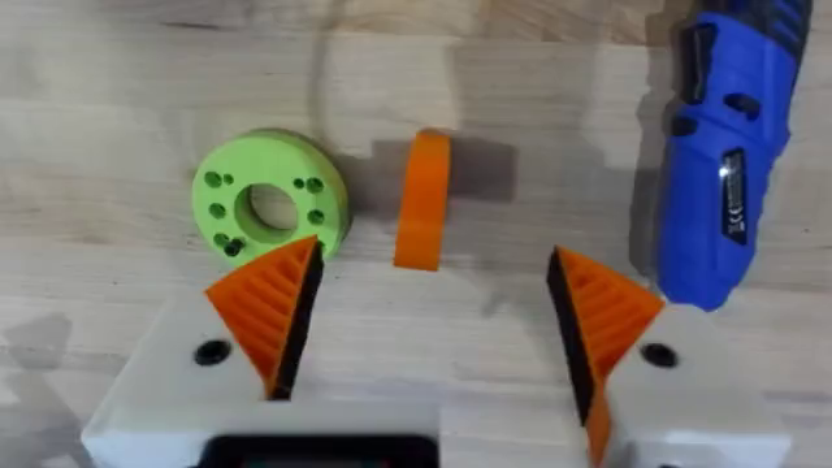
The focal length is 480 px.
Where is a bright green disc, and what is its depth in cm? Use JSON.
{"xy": [269, 157], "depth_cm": 25.9}
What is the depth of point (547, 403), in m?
0.343
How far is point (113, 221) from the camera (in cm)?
30.5
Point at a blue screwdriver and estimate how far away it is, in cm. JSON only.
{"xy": [744, 40], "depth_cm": 20.7}
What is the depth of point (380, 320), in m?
0.323
